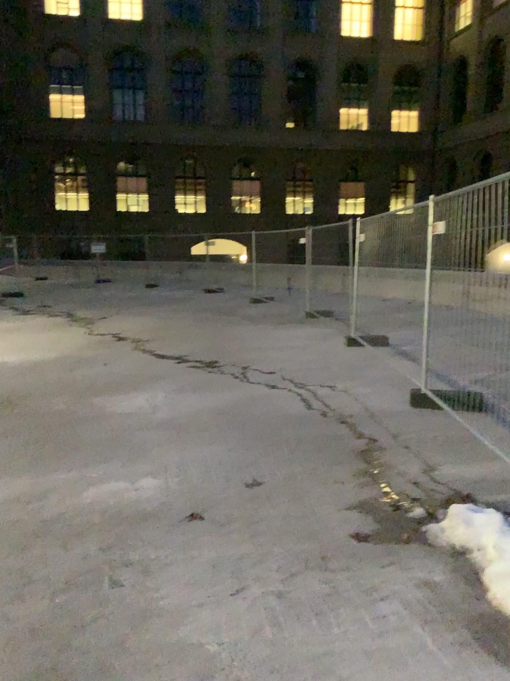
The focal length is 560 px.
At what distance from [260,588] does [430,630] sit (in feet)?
2.35

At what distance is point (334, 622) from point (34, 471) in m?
2.42

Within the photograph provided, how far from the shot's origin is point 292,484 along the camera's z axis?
3604 millimetres

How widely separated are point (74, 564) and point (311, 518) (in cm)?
126

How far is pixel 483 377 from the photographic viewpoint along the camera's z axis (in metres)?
4.12

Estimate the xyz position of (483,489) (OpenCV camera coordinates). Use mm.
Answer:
(1409, 959, 3451)

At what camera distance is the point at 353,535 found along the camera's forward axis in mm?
2941

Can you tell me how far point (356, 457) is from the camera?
407cm

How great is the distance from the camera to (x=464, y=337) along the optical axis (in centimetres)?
429

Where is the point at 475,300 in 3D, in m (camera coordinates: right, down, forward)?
(1.66, -0.24, 4.22)

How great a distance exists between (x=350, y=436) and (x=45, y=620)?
281 cm

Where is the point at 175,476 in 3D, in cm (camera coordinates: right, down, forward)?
(-52, 95, 373)

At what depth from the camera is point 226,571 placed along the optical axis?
259cm

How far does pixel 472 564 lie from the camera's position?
2.61m

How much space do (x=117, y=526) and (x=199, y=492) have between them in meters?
0.61

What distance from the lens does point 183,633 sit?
218 centimetres

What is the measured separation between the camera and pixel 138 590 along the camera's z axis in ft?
8.03
